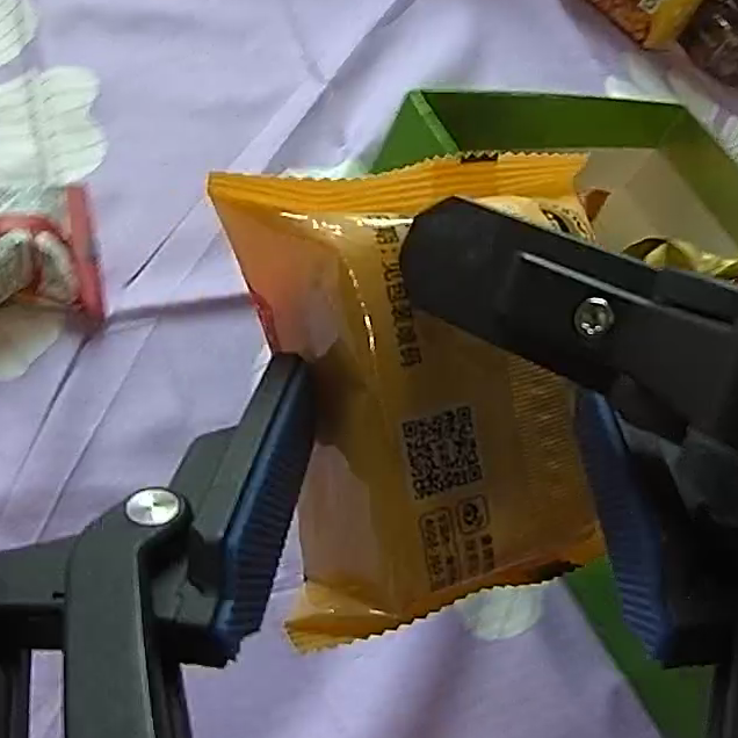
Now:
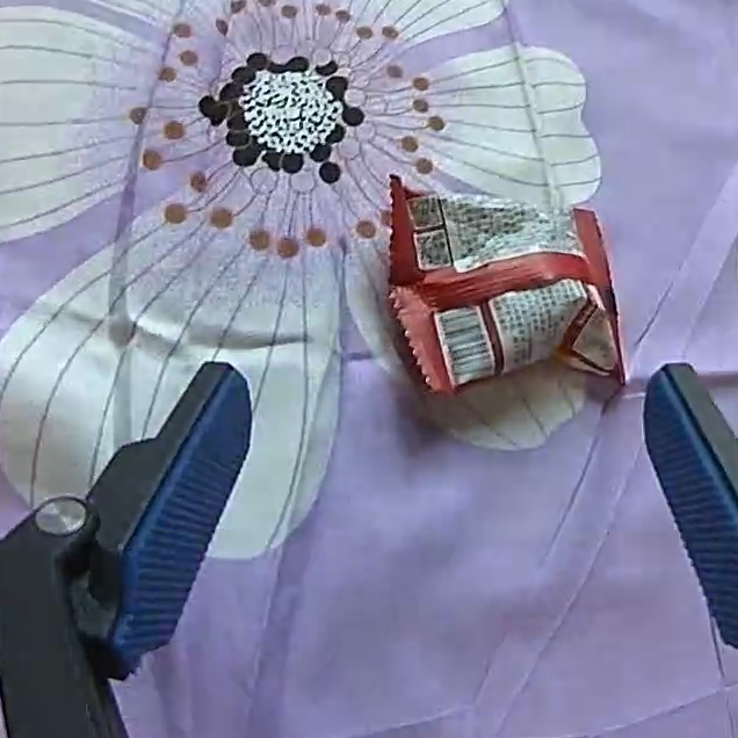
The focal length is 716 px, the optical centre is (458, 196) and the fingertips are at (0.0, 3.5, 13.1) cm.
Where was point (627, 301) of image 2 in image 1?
[116, 250]
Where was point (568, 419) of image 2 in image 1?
[43, 351]
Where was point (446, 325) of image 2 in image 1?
out of view
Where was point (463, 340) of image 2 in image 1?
out of view
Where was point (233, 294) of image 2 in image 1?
out of view
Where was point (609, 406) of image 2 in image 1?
[92, 338]
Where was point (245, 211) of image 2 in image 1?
out of view
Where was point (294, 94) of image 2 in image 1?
out of view
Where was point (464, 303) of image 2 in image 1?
out of view
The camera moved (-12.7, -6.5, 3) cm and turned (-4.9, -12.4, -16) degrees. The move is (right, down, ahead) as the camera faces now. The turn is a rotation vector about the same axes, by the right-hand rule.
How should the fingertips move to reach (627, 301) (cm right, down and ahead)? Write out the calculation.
Same point in image 1: (116, 250)
Lens distortion: too large to triangulate
Depth by eye ~ 23.7 cm
Right of the camera ~ 5.7 cm
Down from the camera ~ 3.6 cm
From the fingertips = (right, down, depth) - fingertips = (5.7, 3.6, 23.7) - (0.0, 3.5, 13.1) = (5.7, 0.1, 10.6) cm
If I closed now, would that point be between the fingertips? no
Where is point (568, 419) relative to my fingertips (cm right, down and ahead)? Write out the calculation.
Same point in image 1: (43, 351)
Lens distortion: too large to triangulate
Depth by eye ~ 20.1 cm
Right of the camera ~ 3.2 cm
Down from the camera ~ 6.5 cm
From the fingertips = (right, down, depth) - fingertips = (3.2, 6.5, 20.1) - (0.0, 3.5, 13.1) = (3.2, 3.0, 7.0) cm
If I closed now, would that point be between the fingertips? no
